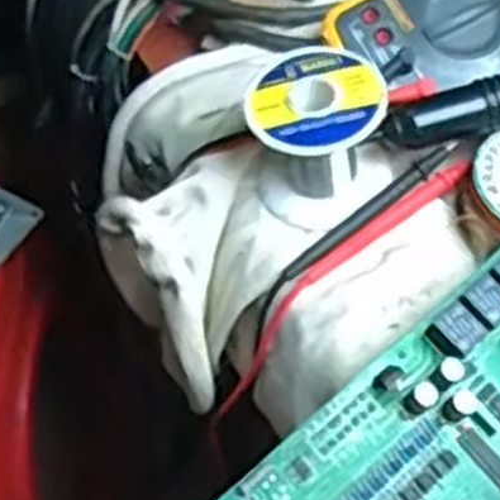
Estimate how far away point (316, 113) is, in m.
0.469
